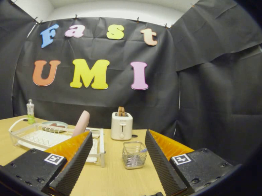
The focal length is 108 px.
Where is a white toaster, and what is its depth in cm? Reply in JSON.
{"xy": [121, 126], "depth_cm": 55.7}
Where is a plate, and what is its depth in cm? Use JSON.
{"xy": [54, 124], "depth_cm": 65.2}
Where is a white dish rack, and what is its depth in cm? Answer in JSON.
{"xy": [37, 136], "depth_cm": 38.4}
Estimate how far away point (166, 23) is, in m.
1.106
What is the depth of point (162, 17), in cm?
111.7
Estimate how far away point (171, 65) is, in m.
1.004
